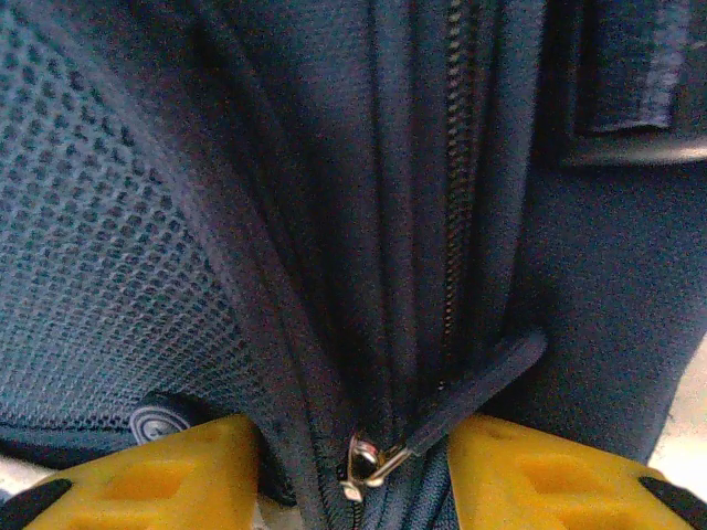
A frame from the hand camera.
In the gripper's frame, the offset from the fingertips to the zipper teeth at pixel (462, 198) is 2 centimetres to the right, 5 centimetres up and 1 centimetre forward.
